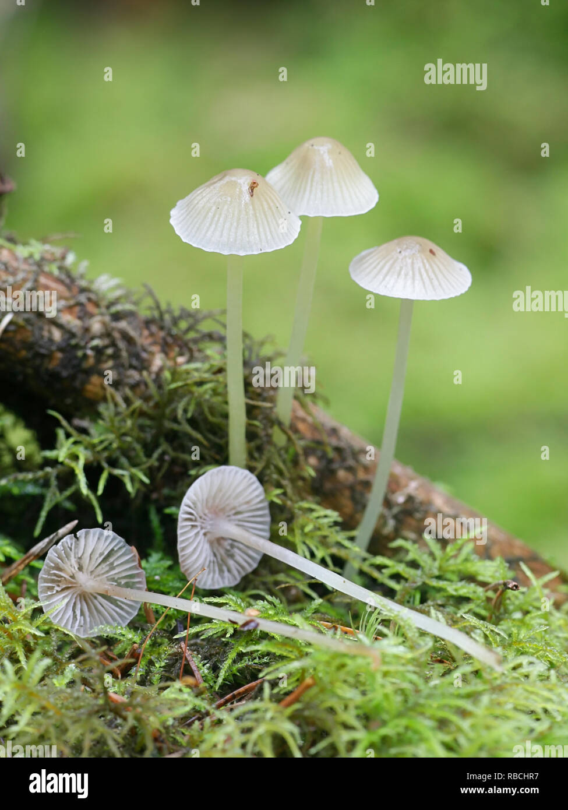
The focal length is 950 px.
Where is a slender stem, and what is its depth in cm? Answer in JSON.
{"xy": [358, 593], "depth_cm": 10.9}
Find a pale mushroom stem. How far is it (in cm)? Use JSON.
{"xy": [234, 619], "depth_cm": 10.4}
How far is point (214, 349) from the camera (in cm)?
14.5
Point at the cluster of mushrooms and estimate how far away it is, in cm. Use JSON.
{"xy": [233, 490], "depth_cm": 12.3}
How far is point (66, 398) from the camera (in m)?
0.141
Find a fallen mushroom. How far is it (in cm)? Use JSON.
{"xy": [120, 592], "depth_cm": 11.0}
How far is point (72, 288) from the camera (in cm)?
14.3
